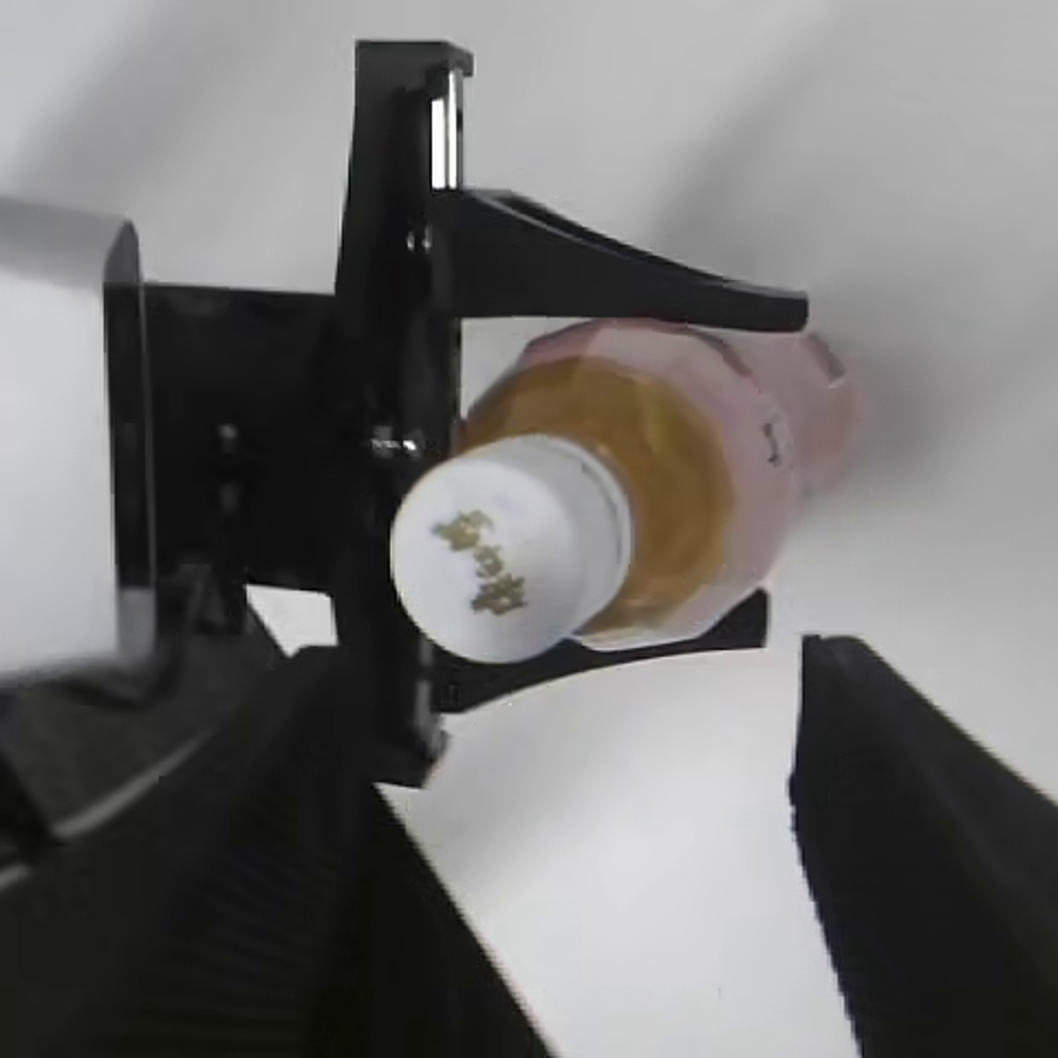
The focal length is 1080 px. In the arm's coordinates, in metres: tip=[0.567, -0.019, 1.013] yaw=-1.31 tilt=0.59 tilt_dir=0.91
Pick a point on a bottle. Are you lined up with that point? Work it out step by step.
Bottle: pixel (693, 474)
Where the gripper would land: (764, 627)
Offset right in the image ~ 0.001 m
Offset up in the image ~ 0.030 m
Image right, in the arm's axes = (cos(yaw), sin(yaw)) = (cos(-1.31), sin(-1.31)) = (0.258, -0.966)
Image up, in the arm's axes = (-sin(yaw), cos(yaw)) = (0.966, 0.258)
Move = offset right * image right + offset up * image up = 0.001 * (0.258, -0.966) + 0.030 * (0.966, 0.258) = (0.029, 0.007) m
Target = tip + move = (0.567, -0.019) + (0.029, 0.007) = (0.596, -0.012) m
Distance to move = sqrt(0.029**2 + 0.007**2) = 0.030 m
Lined up (within 0.02 m)? 0.030 >= 0.02, so no
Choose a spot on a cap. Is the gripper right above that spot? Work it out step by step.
Cap: pixel (512, 549)
Where the gripper would land: (764, 627)
Offset right in the image ~ -0.014 m
Offset up in the image ~ 0.019 m
Image right, in the arm's axes = (cos(yaw), sin(yaw)) = (cos(-1.31), sin(-1.31)) = (0.258, -0.966)
Image up, in the arm's axes = (-sin(yaw), cos(yaw)) = (0.966, 0.258)
Move = offset right * image right + offset up * image up = -0.014 * (0.258, -0.966) + 0.019 * (0.966, 0.258) = (0.015, 0.018) m
Target = tip + move = (0.567, -0.019) + (0.015, 0.018) = (0.582, -0.001) m
Distance to move = sqrt(0.015**2 + 0.018**2) = 0.023 m
Lined up (within 0.02 m)? 0.023 >= 0.02, so no
